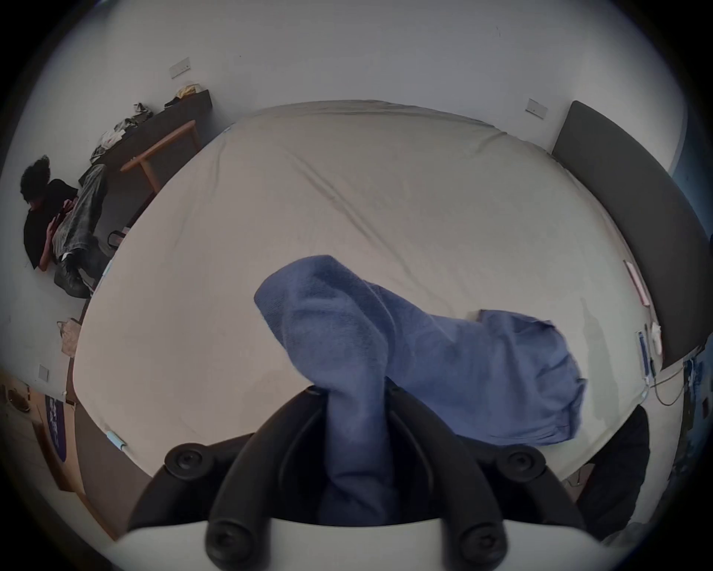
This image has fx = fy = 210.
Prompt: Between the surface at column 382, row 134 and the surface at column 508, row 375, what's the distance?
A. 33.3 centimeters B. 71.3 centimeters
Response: B

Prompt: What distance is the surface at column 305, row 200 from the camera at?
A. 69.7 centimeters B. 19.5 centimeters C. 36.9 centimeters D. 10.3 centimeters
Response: C

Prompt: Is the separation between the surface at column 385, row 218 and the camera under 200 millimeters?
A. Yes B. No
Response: B

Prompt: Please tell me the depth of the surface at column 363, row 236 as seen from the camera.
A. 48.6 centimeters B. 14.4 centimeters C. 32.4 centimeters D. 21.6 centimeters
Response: C

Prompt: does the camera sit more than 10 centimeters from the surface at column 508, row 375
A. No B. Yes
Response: B

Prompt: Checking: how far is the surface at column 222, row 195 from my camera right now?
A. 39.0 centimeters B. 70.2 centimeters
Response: A

